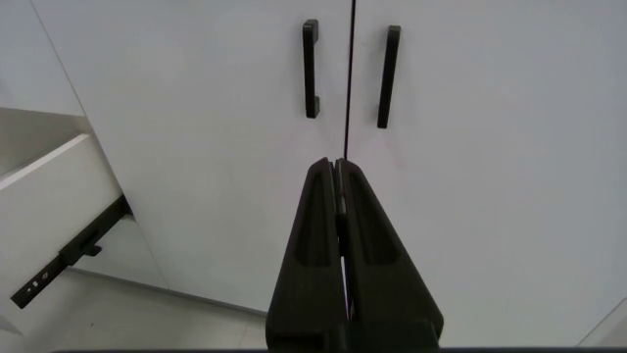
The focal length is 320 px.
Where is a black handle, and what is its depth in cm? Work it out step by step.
Pixel: (395, 28)
Edges: (382, 128), (395, 26)
Size in pixels = sqrt((395 - 382)^2 + (128 - 26)^2) = 103 px
Physical size: about 10.0 cm
Distance from the camera = focal length * physical size / size in pixels = 320 * 10.0 / 103 = 31.1 cm
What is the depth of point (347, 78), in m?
0.341
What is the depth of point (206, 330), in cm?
73.3
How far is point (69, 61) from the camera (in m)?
0.421
